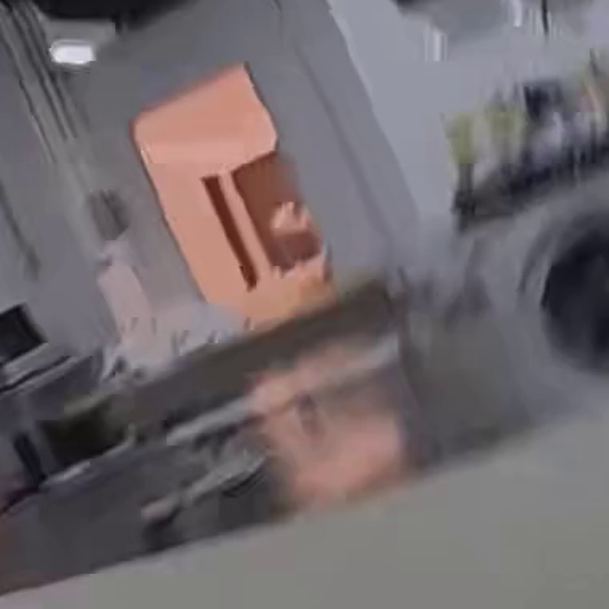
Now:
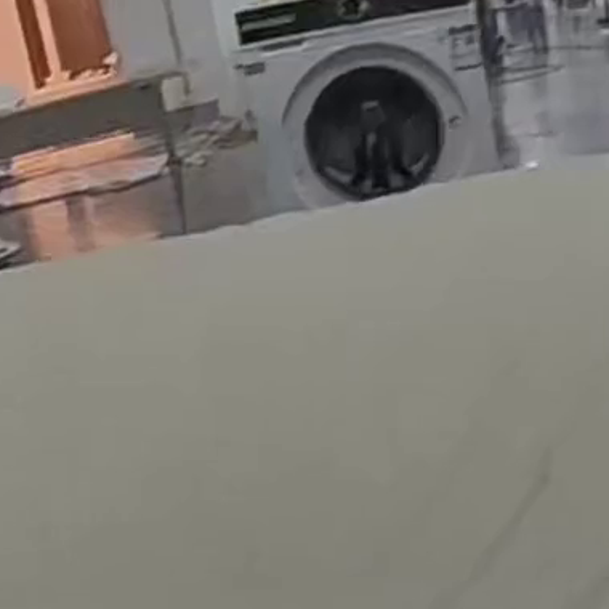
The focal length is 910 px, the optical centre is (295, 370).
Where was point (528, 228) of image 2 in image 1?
out of view
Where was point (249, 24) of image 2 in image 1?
[466, 208]
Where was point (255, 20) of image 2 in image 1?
[472, 202]
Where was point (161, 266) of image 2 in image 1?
[448, 513]
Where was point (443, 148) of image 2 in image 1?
out of view
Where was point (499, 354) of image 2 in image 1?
out of view
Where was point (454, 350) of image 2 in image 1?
out of view
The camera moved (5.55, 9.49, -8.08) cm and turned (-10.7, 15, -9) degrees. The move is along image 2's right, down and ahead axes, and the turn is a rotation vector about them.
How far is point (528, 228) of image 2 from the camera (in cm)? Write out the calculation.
Same point in image 1: out of view, so can't triangulate
Estimated depth ≈ 87.8 cm
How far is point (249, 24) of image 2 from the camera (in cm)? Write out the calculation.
Same point in image 1: (466, 208)
Lens distortion: too large to triangulate
Estimated depth ≈ 213.6 cm
